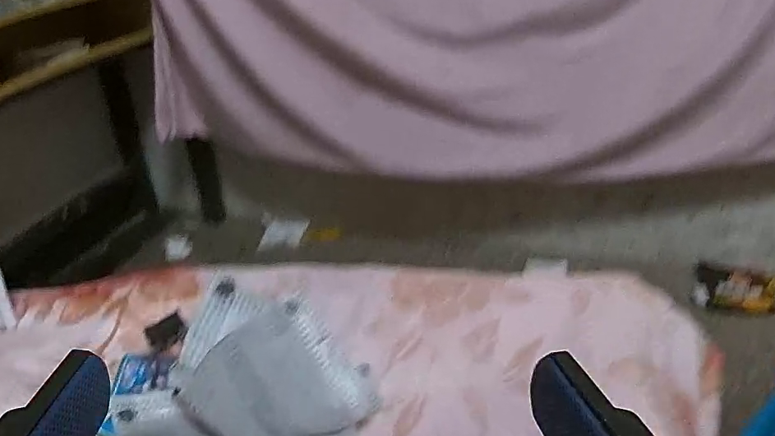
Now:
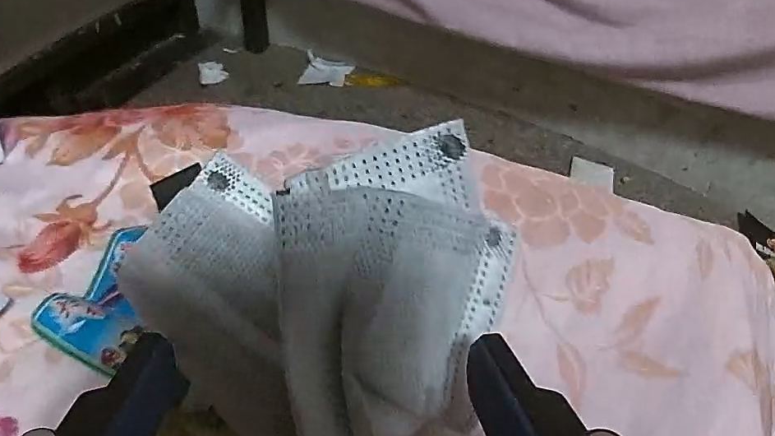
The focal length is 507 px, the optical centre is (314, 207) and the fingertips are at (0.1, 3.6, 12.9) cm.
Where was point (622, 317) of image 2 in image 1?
[512, 358]
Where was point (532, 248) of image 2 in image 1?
[434, 327]
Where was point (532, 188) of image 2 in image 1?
[427, 286]
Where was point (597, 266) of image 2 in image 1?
[486, 327]
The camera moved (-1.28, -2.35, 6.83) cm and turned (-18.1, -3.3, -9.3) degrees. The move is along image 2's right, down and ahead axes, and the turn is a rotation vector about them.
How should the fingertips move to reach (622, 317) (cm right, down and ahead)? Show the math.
In image 1: (512, 358)
Lens distortion: too large to triangulate
Depth ≈ 15.1 cm
Right of the camera ≈ 10.8 cm
Down from the camera ≈ 3.9 cm
From the fingertips = (right, down, depth) − fingertips = (10.8, 3.9, 15.1) − (0.1, 3.6, 12.9) = (10.7, 0.3, 2.2) cm
If I closed now, would that point be between the fingertips? no
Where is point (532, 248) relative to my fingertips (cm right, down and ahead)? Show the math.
In image 1: (434, 327)
Lens distortion: too large to triangulate
Depth ≈ 17.6 cm
Right of the camera ≈ 8.2 cm
Down from the camera ≈ 1.5 cm
From the fingertips = (right, down, depth) − fingertips = (8.2, 1.5, 17.6) − (0.1, 3.6, 12.9) = (8.1, -2.1, 4.7) cm
If I closed now, would that point be between the fingertips? no
